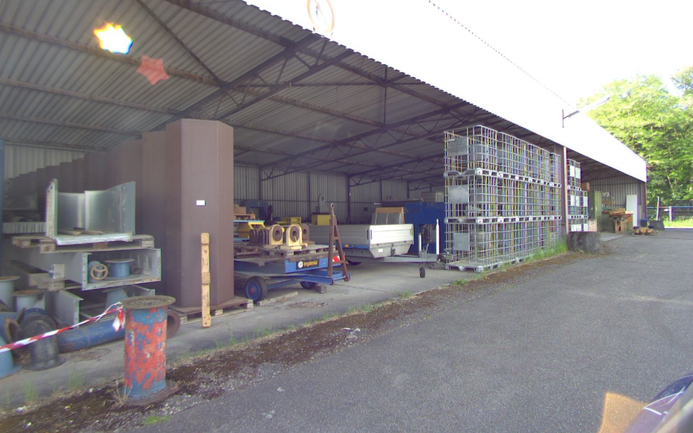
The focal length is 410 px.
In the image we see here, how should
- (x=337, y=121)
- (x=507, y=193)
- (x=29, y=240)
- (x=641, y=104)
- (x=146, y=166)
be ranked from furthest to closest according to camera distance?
(x=641, y=104)
(x=337, y=121)
(x=507, y=193)
(x=146, y=166)
(x=29, y=240)

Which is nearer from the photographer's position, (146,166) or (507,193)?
(146,166)

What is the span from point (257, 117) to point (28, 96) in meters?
6.70

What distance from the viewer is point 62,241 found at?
423 centimetres

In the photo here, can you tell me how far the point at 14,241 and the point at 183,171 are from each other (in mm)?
2839

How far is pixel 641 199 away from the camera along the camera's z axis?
3629cm

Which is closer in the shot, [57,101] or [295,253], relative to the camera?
[295,253]

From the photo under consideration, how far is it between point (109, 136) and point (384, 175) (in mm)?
19887

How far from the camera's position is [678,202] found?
4567 centimetres

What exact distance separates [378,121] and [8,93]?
12024mm

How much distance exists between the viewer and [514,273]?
32.1 feet

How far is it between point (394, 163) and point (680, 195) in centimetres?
4625

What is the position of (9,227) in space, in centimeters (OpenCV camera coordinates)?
(-574, 18, 671)

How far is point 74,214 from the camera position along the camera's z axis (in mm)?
6459

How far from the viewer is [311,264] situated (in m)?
6.95

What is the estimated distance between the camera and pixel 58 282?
16.3 ft

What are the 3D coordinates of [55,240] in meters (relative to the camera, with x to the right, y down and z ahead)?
(-3.18, 0.25, 4.33)

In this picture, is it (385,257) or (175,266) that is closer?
(175,266)

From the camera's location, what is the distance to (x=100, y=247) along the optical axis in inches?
190

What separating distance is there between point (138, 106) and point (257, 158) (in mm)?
9265

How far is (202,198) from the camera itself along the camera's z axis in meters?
5.57

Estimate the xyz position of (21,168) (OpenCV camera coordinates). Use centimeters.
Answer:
(-1188, -170, 1437)

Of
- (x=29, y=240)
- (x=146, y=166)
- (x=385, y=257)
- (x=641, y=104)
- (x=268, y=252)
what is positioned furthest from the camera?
(x=641, y=104)
